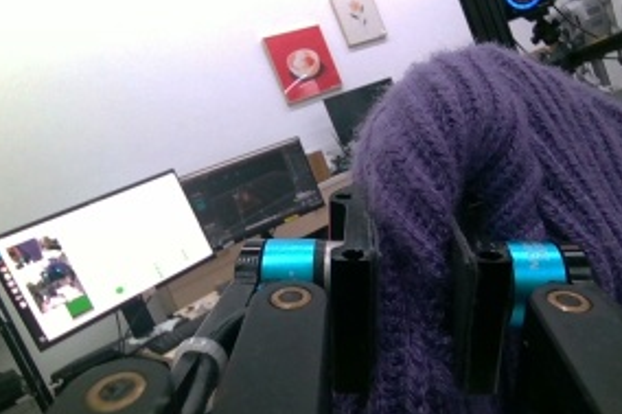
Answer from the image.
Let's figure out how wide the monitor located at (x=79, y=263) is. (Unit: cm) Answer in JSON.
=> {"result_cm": 35.4}
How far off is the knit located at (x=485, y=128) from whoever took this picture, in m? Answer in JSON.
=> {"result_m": 0.093}
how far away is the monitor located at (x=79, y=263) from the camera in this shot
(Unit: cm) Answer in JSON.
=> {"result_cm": 149.6}
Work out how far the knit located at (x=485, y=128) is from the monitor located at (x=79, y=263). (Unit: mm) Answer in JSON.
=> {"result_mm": 1677}
